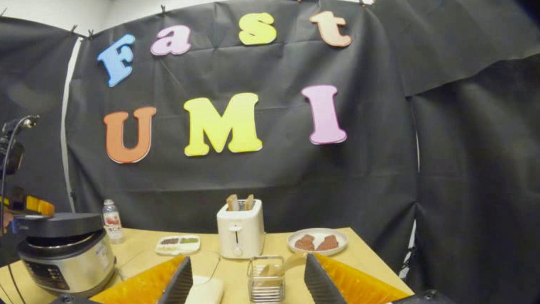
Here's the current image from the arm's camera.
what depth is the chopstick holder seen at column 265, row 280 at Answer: In camera coordinates, the chopstick holder seen at column 265, row 280 has a depth of 35.9 cm.
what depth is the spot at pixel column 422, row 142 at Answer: In camera coordinates, the spot at pixel column 422, row 142 has a depth of 89.0 cm.
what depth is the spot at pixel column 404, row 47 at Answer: In camera coordinates, the spot at pixel column 404, row 47 has a depth of 90.2 cm.
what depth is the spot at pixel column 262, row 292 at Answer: In camera coordinates, the spot at pixel column 262, row 292 has a depth of 36.2 cm.
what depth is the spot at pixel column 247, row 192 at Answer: In camera coordinates, the spot at pixel column 247, row 192 has a depth of 95.6 cm.
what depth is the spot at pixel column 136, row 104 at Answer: In camera coordinates, the spot at pixel column 136, row 104 has a depth of 95.3 cm.
